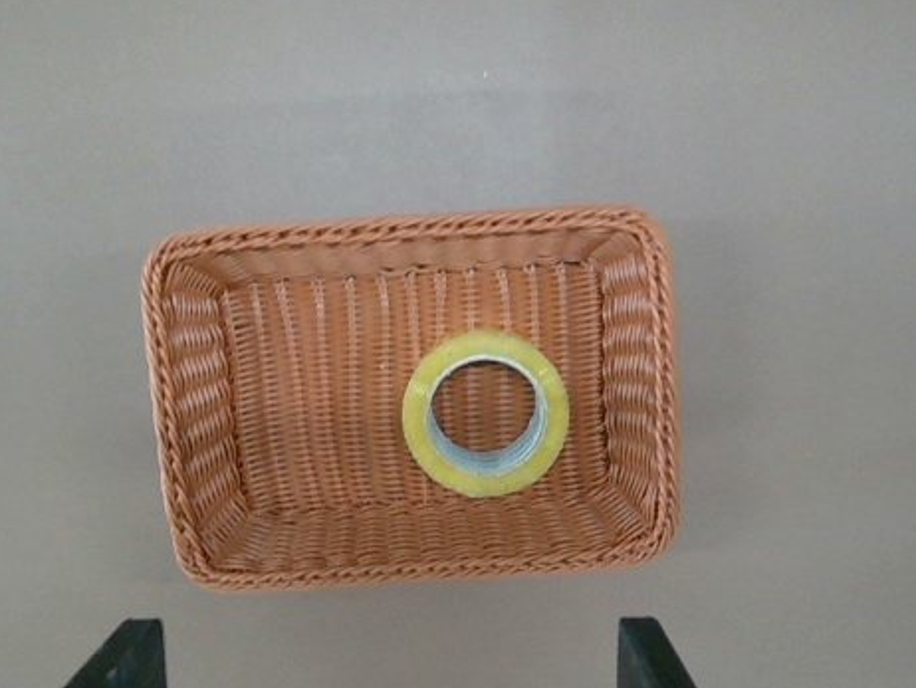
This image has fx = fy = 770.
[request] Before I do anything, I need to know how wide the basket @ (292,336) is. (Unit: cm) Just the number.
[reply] 24.1
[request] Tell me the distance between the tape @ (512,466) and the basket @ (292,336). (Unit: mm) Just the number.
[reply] 181
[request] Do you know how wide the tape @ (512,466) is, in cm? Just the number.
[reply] 10.8
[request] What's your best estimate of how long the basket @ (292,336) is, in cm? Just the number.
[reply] 33.8
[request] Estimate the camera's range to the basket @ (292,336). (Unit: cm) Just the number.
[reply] 55.1
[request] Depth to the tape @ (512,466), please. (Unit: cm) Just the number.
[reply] 51.3
